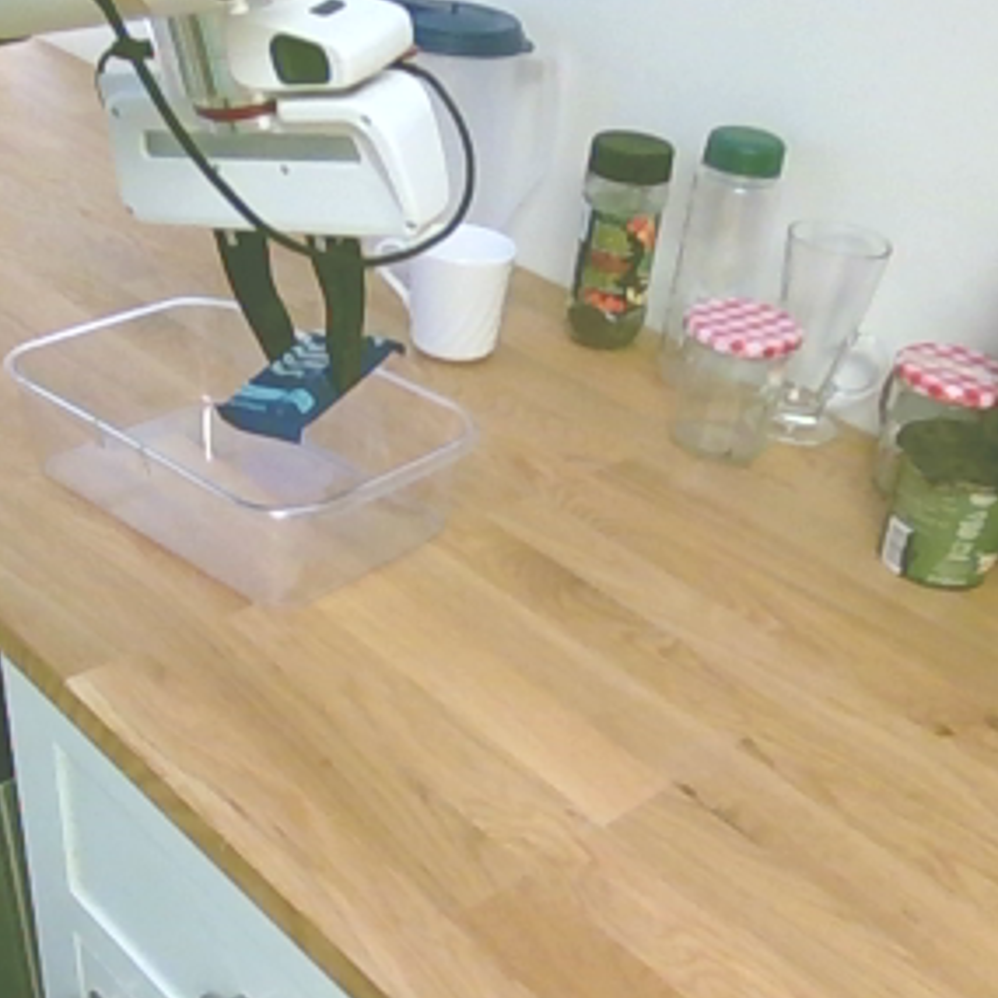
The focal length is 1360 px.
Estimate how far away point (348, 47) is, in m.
0.64
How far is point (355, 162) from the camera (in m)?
0.68
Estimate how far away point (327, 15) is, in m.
0.65
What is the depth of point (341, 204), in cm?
70.4
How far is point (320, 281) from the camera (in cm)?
75.1
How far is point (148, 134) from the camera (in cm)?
74.0
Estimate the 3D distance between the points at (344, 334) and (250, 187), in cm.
9.2
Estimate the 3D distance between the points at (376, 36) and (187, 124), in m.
0.13
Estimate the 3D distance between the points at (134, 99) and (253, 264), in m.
0.10
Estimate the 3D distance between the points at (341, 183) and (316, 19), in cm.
7.8
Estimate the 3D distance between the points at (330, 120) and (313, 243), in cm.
7.6
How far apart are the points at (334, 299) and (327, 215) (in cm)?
5.3
